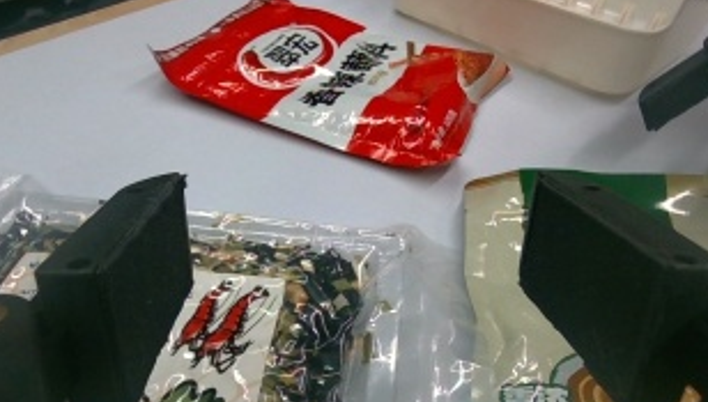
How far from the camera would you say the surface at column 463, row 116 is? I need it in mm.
311 millimeters
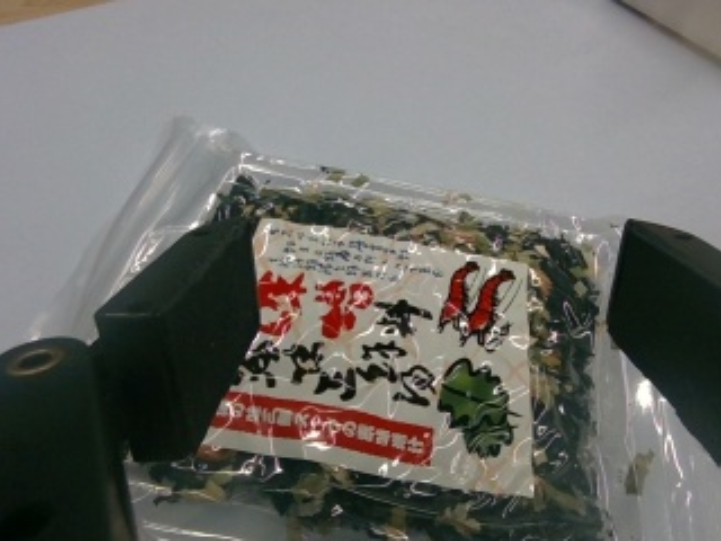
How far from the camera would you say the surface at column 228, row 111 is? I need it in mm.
279 millimeters
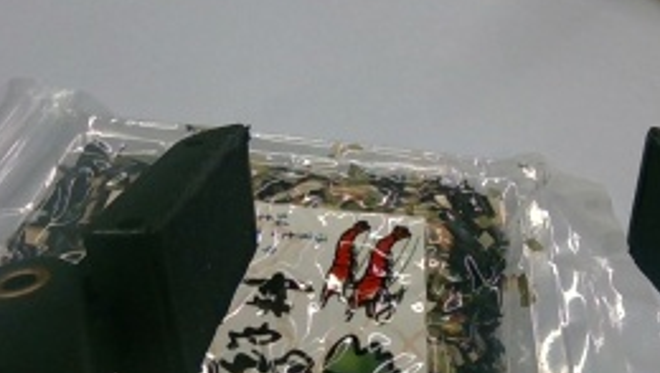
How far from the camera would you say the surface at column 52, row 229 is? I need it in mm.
208 millimeters
